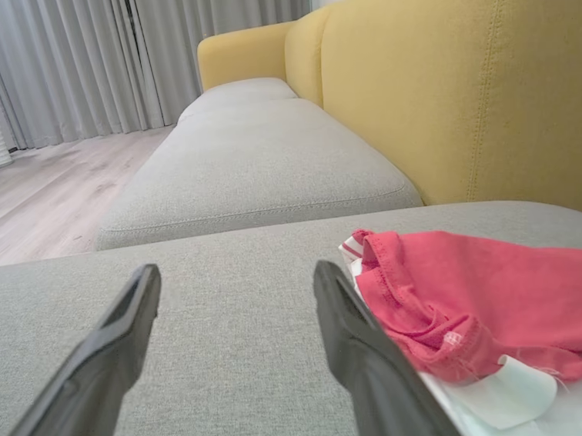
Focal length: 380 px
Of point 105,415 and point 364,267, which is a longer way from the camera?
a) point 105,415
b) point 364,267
b
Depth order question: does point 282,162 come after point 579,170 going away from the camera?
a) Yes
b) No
a
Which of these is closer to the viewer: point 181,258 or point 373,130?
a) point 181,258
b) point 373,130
a
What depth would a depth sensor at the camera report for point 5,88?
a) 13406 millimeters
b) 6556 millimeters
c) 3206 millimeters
c
